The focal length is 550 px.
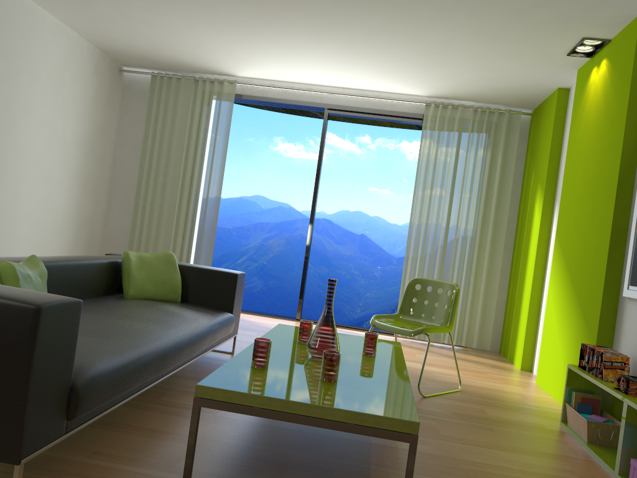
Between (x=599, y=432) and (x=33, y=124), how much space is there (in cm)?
501

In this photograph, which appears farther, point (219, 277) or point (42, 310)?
point (219, 277)

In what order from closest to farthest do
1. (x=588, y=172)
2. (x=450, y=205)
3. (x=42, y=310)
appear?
(x=42, y=310) → (x=588, y=172) → (x=450, y=205)

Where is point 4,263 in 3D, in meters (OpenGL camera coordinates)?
(-1.35, -0.11, -2.38)

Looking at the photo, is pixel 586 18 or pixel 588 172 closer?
pixel 586 18

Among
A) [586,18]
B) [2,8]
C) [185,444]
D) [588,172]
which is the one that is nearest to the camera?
[185,444]

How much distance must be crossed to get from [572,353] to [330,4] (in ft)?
9.91

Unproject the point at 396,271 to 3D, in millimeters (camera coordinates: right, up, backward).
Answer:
(1728, -709, -12210)

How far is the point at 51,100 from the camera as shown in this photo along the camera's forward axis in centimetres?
518

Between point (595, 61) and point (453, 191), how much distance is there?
2.03m

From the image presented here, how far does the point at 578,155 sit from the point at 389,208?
8.00 m

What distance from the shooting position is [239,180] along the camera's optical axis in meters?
12.2

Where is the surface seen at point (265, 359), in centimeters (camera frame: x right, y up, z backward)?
(-23, -52, -237)

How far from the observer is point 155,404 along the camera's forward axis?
2761mm

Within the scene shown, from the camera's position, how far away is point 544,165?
17.2 feet

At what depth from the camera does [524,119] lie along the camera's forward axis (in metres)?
6.00

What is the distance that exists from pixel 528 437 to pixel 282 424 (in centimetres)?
140

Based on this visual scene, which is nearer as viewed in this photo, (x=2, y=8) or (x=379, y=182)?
(x=2, y=8)

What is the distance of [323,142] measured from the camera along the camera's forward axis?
6.26 meters

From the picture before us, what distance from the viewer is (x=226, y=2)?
4.21 metres

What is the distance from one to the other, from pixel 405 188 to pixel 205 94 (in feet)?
22.4

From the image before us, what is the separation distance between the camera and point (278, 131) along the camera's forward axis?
12367mm

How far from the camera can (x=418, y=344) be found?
578 centimetres
